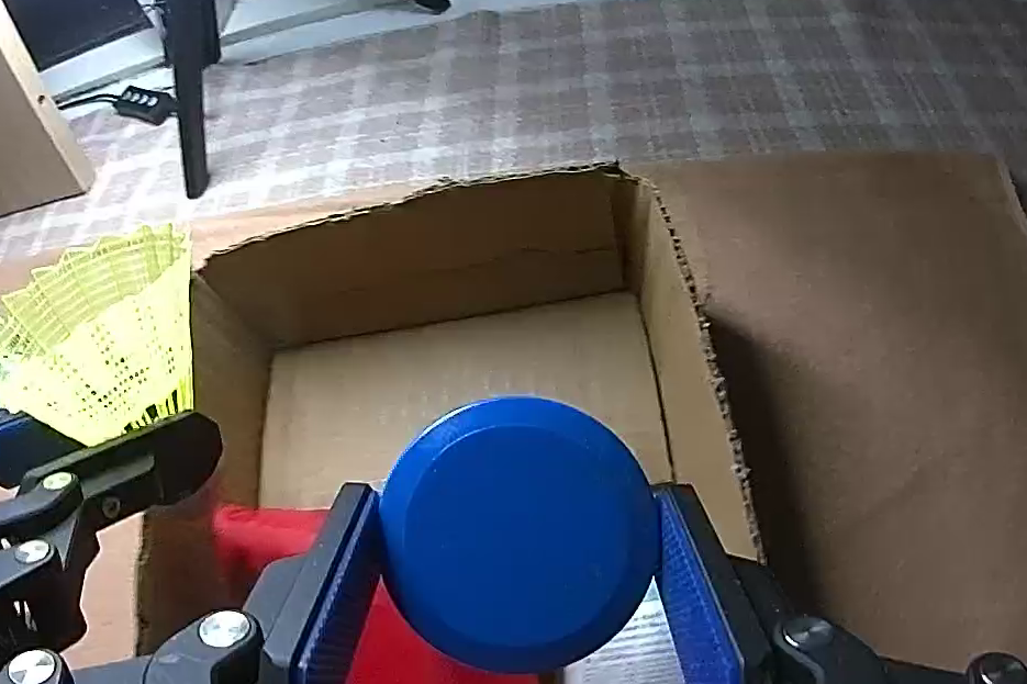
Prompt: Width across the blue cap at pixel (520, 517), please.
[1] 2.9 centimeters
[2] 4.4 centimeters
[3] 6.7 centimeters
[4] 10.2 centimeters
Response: [2]

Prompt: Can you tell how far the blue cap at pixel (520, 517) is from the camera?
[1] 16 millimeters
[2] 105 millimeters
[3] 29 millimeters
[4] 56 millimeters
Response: [2]

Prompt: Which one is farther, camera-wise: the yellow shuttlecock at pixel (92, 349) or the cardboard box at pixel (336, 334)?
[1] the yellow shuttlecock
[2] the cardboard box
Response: [2]

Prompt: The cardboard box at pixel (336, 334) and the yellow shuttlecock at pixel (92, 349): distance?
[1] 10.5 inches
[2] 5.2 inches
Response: [2]

